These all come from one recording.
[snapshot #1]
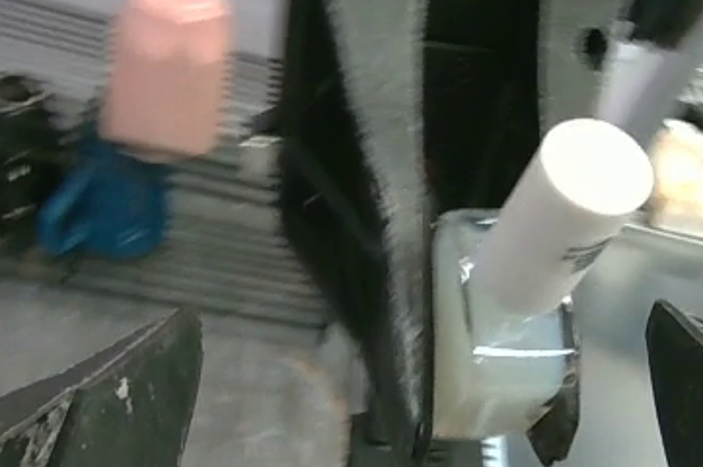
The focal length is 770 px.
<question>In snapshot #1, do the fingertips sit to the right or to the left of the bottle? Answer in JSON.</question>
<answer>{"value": "left"}</answer>
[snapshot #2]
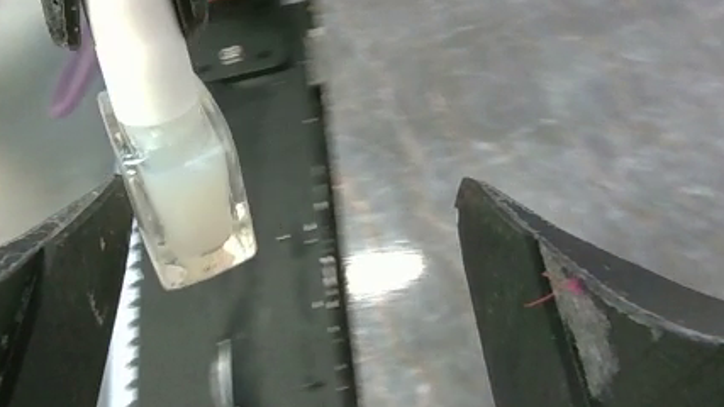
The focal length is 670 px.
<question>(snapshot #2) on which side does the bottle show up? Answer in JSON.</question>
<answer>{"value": "left"}</answer>
